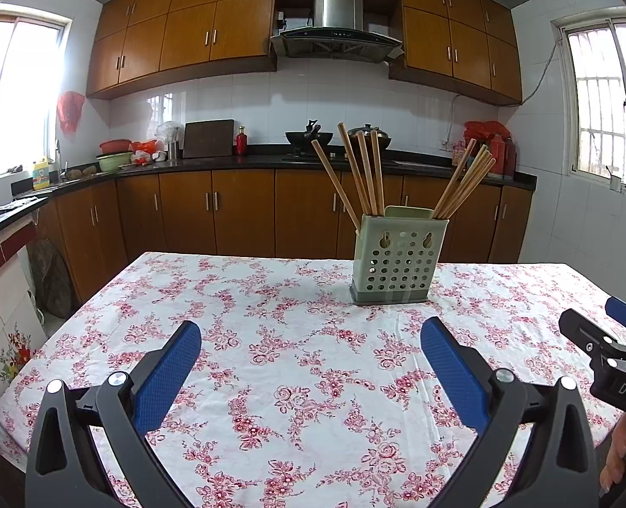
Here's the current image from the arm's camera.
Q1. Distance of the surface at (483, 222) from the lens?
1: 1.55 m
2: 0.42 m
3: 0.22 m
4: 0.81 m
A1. 1

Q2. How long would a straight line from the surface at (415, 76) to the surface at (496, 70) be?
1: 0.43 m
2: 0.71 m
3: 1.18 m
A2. 2

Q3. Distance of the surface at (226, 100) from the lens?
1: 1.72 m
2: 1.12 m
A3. 1

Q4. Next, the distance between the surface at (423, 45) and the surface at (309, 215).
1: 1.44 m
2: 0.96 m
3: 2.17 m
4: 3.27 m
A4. 1

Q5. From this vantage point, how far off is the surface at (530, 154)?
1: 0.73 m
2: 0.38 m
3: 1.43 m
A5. 3

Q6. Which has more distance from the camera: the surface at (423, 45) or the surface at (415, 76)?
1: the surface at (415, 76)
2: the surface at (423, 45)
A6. 1

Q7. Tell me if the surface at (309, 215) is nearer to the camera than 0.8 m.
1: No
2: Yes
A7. 1

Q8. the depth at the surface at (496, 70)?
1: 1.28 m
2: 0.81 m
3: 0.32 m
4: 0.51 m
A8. 1

